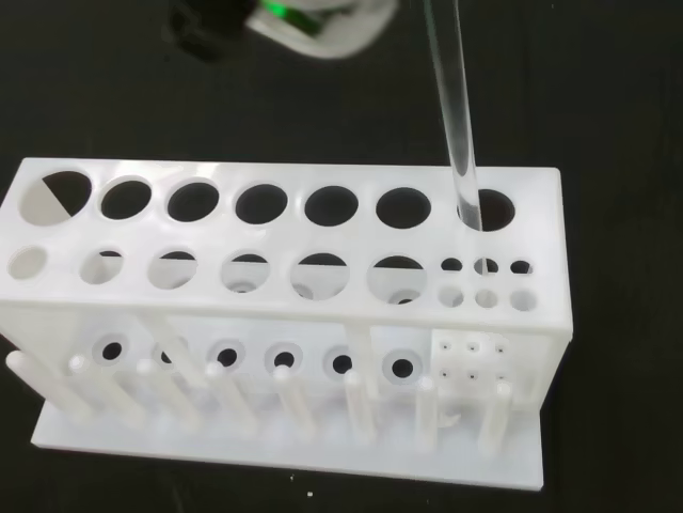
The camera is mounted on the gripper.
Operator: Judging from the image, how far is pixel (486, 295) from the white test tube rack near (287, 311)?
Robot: ~0.070 m
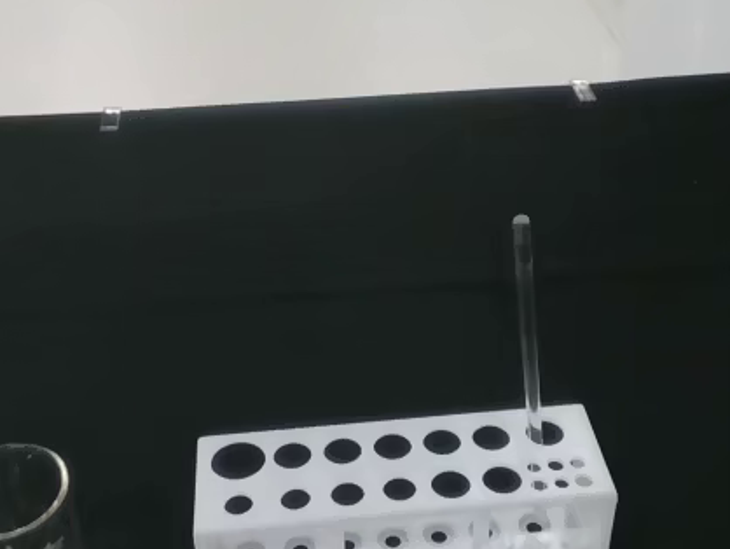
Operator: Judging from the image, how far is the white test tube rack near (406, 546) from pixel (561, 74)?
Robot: ~2.335 m
